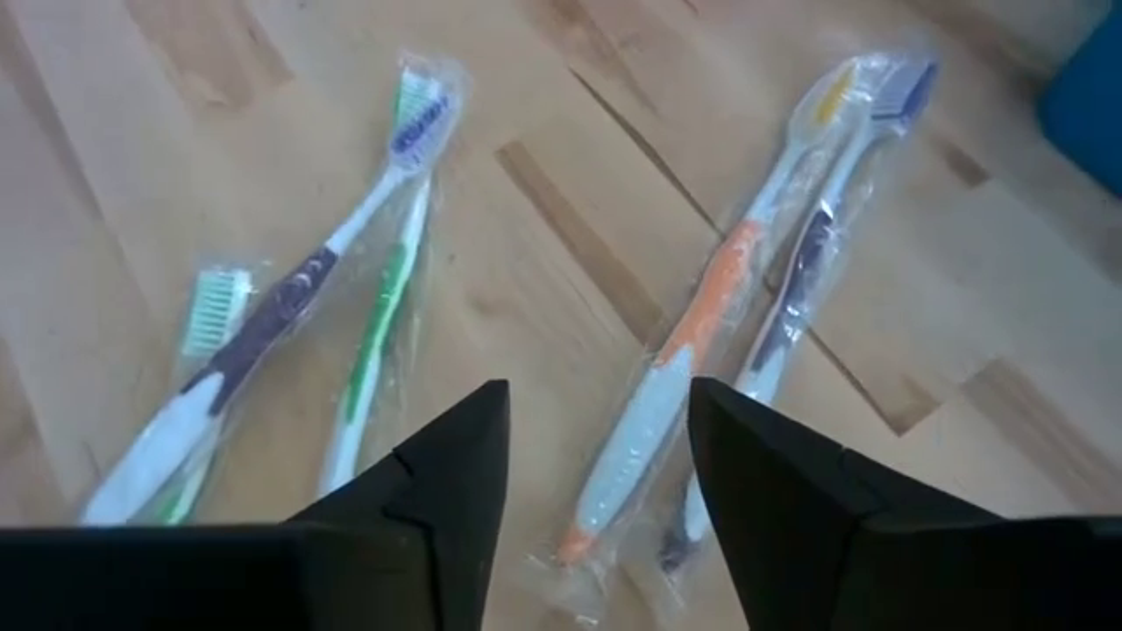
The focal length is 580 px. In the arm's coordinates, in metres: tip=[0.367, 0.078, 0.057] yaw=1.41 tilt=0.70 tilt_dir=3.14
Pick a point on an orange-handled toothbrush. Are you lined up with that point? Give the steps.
Orange-handled toothbrush: pixel (675, 395)
Spot straight below the gripper: (622, 445)
Offset right in the image ≈ 0.016 m
Offset up in the image ≈ 0.015 m
Image right, in the arm's axes = (cos(yaw), sin(yaw)) = (cos(1.41), sin(1.41)) = (0.160, 0.987)
Image up, in the arm's axes = (-sin(yaw), cos(yaw)) = (-0.987, 0.160)
Move = offset right × image right + offset up × image up = 0.016 × (0.160, 0.987) + 0.015 × (-0.987, 0.160) = (-0.012, 0.018) m
Target = tip + move = (0.367, 0.078) + (-0.012, 0.018) = (0.355, 0.096) m
Length of the move = √((-0.012)² + 0.018²) = 0.022 m
Lined up (within 0.02 m)? 0.022 ≥ 0.02, so no
